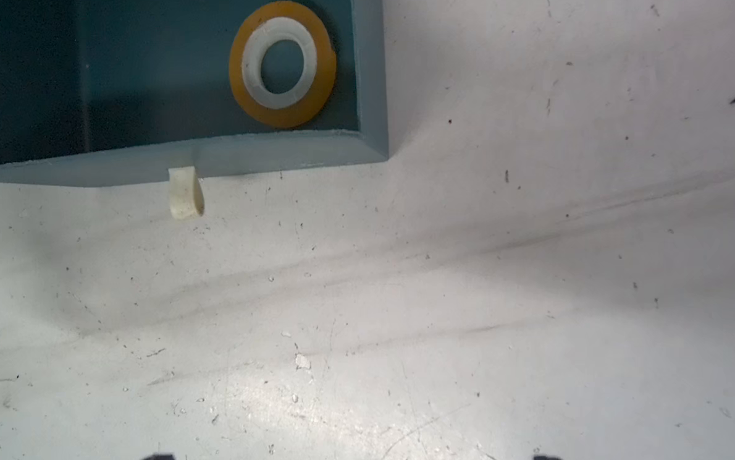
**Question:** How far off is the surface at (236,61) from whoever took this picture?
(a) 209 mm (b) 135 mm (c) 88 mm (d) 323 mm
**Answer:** a

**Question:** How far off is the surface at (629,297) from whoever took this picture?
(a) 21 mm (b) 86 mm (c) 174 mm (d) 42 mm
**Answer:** c

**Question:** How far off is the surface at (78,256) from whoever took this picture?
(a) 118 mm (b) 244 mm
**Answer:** b

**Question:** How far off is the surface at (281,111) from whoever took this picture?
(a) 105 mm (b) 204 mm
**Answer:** b

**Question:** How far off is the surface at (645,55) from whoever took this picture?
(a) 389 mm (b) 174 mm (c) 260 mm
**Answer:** b

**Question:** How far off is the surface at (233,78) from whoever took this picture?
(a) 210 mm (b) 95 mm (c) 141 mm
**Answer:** a

